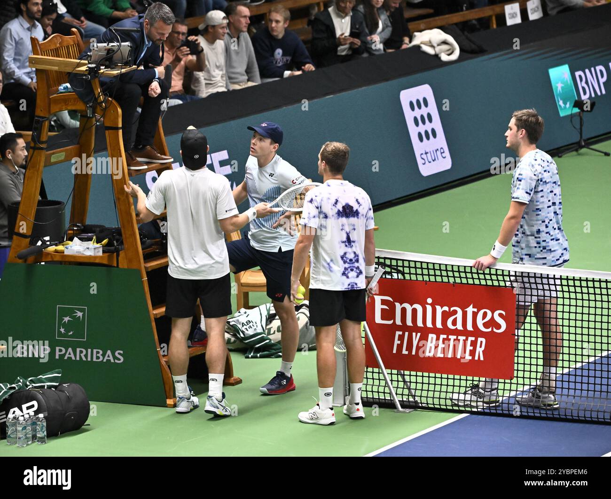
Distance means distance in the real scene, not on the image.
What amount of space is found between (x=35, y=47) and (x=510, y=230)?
369 cm

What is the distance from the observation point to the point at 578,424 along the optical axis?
6742 mm

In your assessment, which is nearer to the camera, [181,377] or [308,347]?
[181,377]

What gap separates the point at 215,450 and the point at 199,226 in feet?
5.24

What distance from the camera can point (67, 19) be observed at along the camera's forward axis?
12617 millimetres

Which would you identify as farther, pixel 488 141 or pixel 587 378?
pixel 488 141

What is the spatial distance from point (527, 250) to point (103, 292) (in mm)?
3131

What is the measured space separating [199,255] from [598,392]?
119 inches

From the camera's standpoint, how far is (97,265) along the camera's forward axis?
24.8 ft

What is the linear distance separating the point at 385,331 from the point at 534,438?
1.32 meters

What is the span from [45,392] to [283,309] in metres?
1.87

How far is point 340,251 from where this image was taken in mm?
6715

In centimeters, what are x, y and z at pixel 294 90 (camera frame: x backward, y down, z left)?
(-1281, -205, 14)

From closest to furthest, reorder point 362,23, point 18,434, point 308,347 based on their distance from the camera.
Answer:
point 18,434, point 308,347, point 362,23

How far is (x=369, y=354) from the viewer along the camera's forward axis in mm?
7254

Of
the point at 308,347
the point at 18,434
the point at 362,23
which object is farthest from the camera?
the point at 362,23

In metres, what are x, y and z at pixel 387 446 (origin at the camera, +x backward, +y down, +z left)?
(-6.42, 1.27, -0.53)

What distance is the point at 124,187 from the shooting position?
7.29 metres

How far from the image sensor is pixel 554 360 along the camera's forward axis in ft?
22.6

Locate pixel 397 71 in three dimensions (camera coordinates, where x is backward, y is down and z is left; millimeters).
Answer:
(-13969, -2515, -1302)

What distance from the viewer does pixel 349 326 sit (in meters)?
6.85

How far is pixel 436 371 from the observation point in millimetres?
7051
